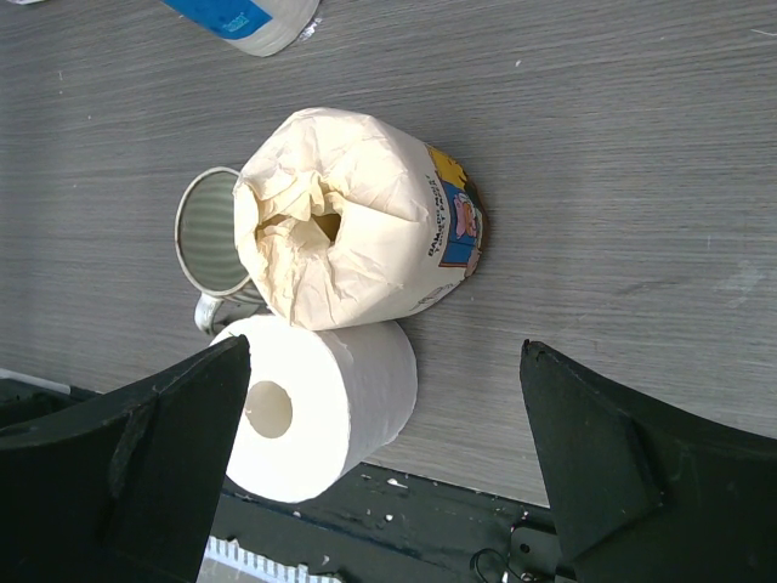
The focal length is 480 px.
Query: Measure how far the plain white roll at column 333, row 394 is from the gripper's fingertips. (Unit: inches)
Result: 4.6 inches
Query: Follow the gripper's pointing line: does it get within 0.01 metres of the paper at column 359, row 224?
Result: no
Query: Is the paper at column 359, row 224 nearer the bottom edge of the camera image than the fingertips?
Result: no
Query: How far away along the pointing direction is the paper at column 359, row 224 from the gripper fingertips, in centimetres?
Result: 8.6 centimetres
